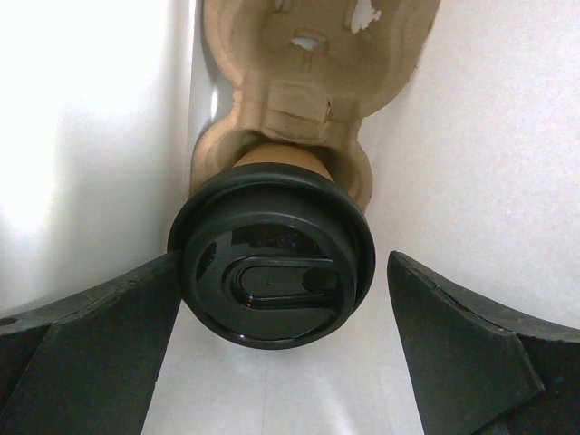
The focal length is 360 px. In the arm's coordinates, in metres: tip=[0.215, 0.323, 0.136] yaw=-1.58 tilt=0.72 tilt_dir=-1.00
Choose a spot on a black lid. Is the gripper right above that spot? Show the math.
Black lid: pixel (275, 240)
Going straight down, the gripper lands at: (268, 245)
Offset right in the picture ~ 0.004 m
Offset up in the picture ~ 0.001 m
Picture right, in the arm's axes = (cos(yaw), sin(yaw)) = (cos(-1.58), sin(-1.58)) = (-0.009, -1.000)
Picture up, in the arm's axes = (-sin(yaw), cos(yaw)) = (1.000, -0.009)
Move = offset right * picture right + offset up * picture up = 0.004 * (-0.009, -1.000) + 0.001 * (1.000, -0.009) = (0.001, -0.004) m
Goal = tip + move = (0.215, 0.323) + (0.001, -0.004) = (0.216, 0.319) m
Distance to move = sqrt(0.001**2 + (-0.004)**2) = 0.004 m
Lined up (within 0.02 m)? 0.004 < 0.02, so yes
